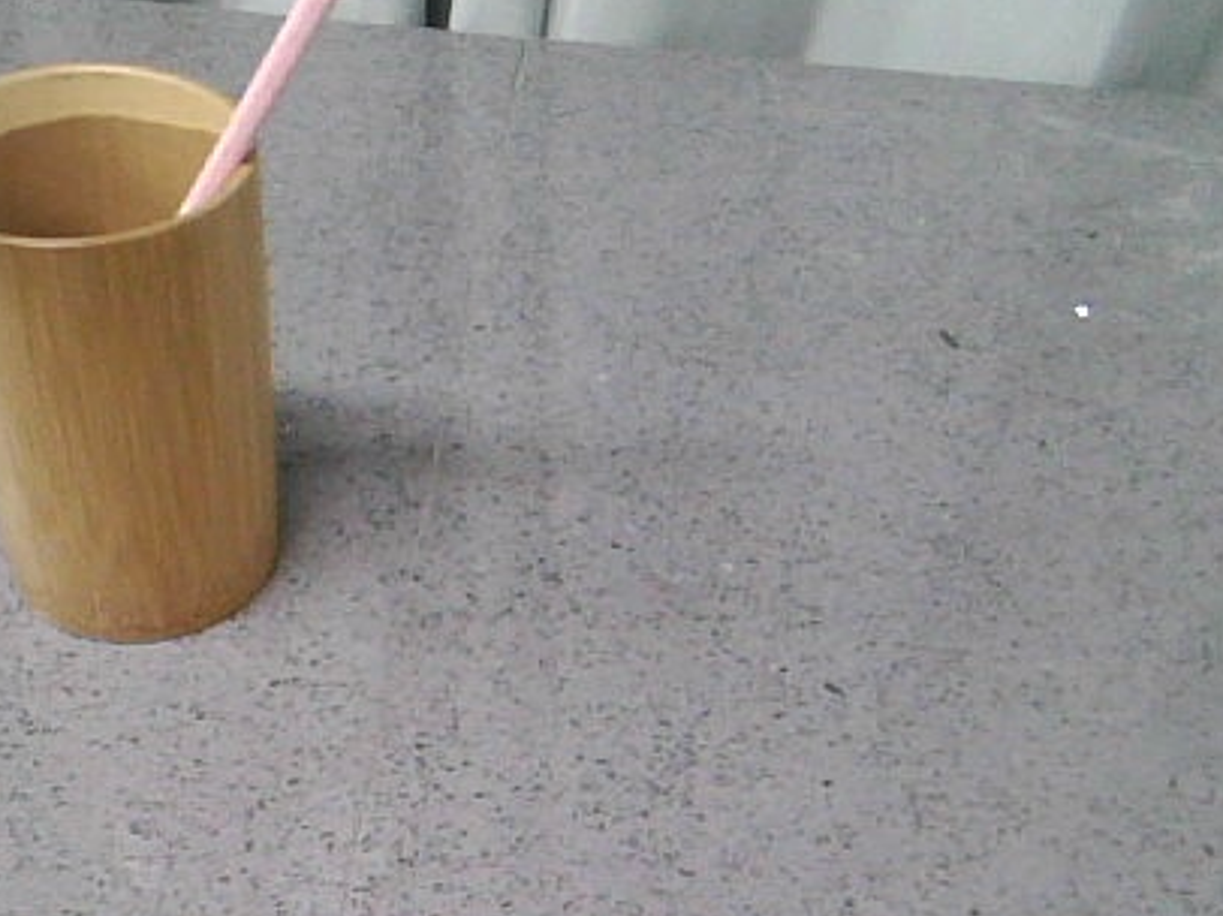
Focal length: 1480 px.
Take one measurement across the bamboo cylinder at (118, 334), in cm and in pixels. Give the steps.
Real size: about 14.6 cm
Opposite edges: (46, 68), (199, 629)
Size in the image = sqrt((199 - 46)^2 + (629 - 68)^2) = 581 px
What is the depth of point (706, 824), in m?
0.38
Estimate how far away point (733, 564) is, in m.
0.44
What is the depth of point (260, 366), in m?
0.37
